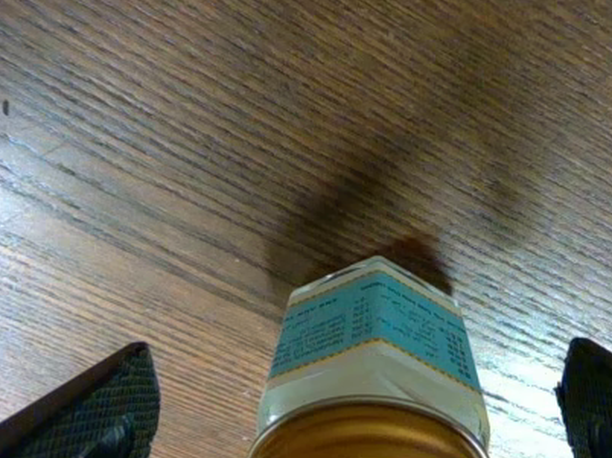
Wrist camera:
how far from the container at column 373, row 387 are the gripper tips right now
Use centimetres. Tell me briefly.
Straight-line range from the fingertips to the container: 2.1 cm.
